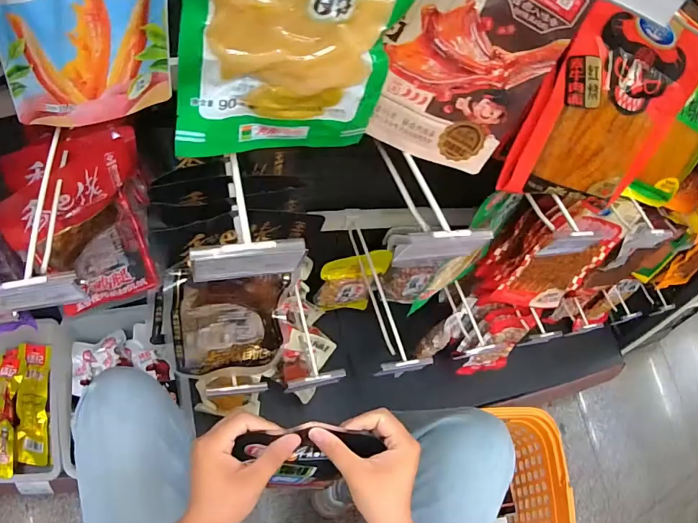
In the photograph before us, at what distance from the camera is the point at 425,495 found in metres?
0.47

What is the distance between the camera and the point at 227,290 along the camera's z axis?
0.41 meters

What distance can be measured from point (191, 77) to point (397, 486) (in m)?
0.37

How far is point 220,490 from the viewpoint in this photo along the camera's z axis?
0.32 m

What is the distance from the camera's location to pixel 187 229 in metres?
0.37

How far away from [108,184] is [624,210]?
66.5cm

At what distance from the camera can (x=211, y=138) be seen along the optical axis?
0.31 meters

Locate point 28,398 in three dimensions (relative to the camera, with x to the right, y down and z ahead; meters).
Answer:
(-0.609, 0.250, 0.656)

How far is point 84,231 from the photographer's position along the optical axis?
0.41 m

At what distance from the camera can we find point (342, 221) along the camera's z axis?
0.77 metres

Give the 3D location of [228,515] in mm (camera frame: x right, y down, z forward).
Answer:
(-97, 208, 313)

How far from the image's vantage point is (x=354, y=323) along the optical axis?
3.362ft

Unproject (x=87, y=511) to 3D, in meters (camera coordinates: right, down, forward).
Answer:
(-0.303, 0.288, 0.394)

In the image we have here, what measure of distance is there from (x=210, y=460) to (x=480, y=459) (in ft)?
1.05

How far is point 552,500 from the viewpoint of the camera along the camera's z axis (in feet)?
2.39
